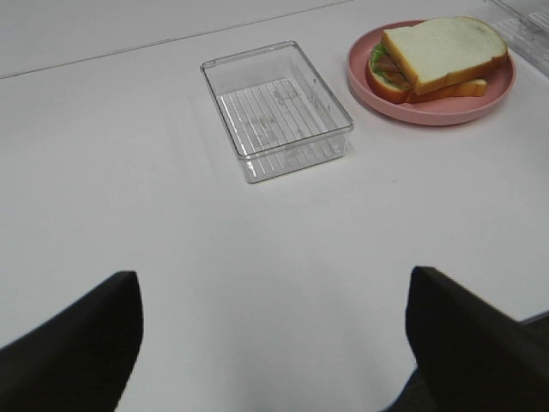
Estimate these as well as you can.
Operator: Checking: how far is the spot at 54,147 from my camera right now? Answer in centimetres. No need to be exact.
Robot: approx. 53 centimetres
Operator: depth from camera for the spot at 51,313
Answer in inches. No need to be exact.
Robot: approx. 15 inches
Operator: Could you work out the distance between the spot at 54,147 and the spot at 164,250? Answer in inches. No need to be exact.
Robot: approx. 9 inches
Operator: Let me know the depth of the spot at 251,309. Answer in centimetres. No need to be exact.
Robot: approx. 38 centimetres
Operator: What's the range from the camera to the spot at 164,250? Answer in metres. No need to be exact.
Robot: approx. 0.42 metres
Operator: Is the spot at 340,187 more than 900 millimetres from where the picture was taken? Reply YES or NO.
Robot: NO
